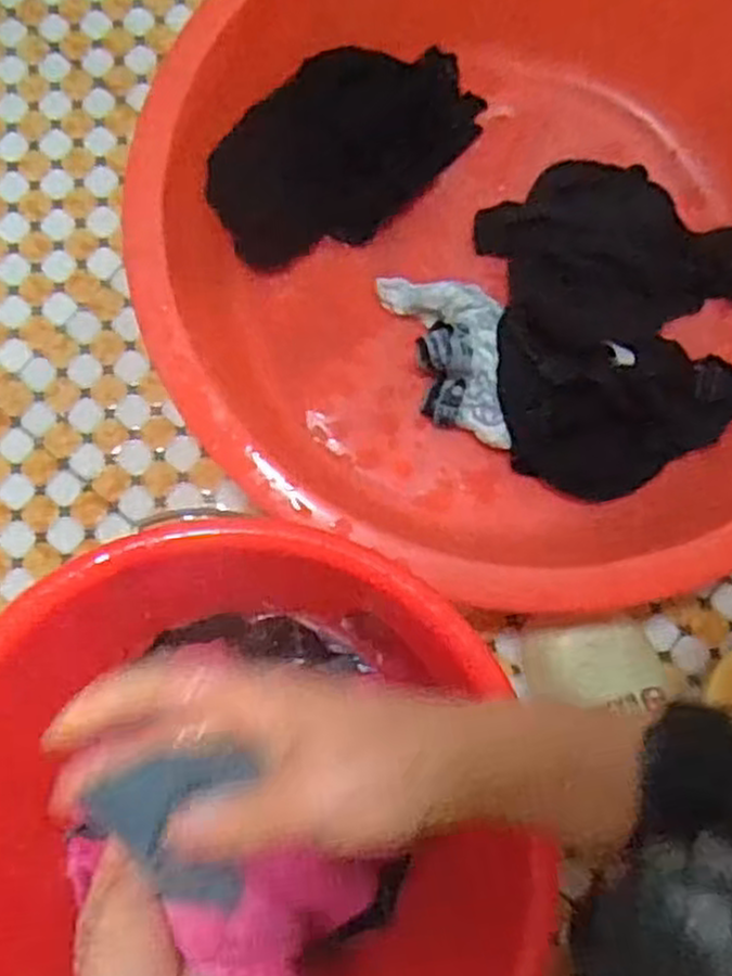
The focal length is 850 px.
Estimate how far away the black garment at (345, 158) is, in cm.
76.4
